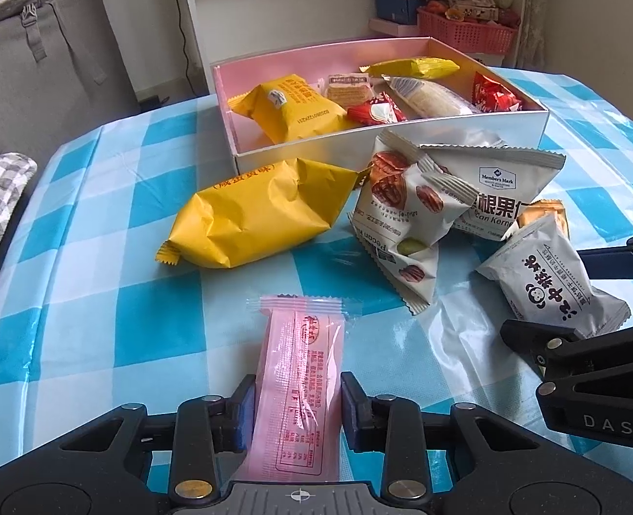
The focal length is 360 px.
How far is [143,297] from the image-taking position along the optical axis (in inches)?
7.82

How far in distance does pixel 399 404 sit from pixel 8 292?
28.4cm

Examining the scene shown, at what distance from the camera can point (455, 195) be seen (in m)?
0.17

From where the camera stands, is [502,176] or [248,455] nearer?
[248,455]

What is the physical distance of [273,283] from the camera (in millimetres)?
202

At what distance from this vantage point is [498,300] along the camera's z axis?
186 mm

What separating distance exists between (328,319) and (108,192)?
233 millimetres

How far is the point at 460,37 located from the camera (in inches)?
34.62

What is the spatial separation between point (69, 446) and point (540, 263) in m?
0.22

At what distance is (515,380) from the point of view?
0.15 m

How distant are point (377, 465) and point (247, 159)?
0.583ft

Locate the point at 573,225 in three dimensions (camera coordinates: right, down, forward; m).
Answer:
(0.186, -0.028, 0.216)

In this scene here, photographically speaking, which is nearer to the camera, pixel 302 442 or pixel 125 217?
pixel 302 442

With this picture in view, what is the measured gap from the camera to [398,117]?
26.7 cm

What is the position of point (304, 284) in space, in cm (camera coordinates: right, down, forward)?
(-0.7, 1.5, 20.1)

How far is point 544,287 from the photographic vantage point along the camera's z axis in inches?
6.47

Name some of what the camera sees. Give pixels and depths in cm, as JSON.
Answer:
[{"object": "yellow packet", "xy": [252, 212], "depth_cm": 17.9}, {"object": "pink snack packet", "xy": [299, 397], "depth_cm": 12.5}]
